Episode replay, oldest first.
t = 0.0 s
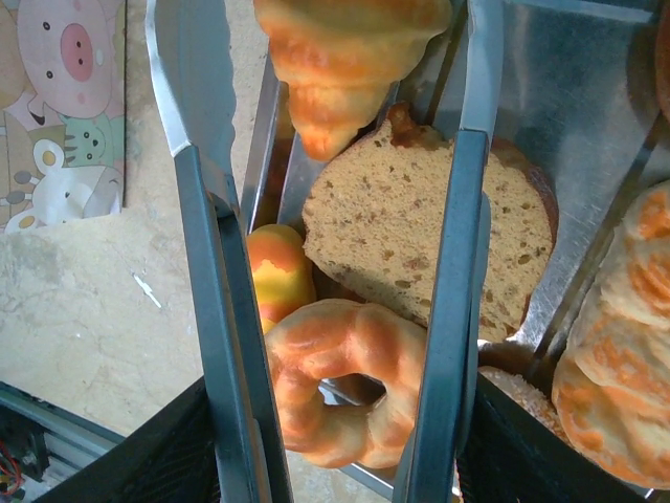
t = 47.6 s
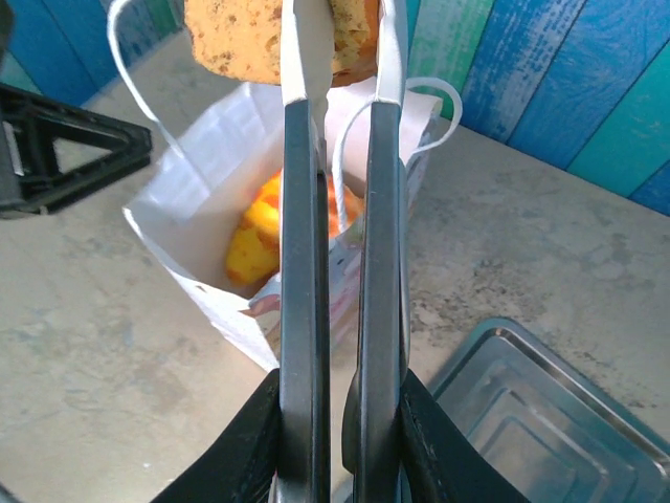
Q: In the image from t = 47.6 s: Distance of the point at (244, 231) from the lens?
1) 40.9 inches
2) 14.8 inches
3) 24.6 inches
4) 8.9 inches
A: 2
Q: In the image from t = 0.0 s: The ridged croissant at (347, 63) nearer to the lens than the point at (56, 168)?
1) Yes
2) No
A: 1
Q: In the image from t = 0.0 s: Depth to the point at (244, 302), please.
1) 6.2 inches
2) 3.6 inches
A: 2
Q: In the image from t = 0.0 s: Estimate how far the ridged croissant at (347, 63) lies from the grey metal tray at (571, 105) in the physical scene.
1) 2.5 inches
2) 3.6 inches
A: 2
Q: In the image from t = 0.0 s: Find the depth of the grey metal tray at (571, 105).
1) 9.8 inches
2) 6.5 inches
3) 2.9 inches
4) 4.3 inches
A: 2
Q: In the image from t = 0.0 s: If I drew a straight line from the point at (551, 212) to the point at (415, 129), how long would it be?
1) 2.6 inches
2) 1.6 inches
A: 1
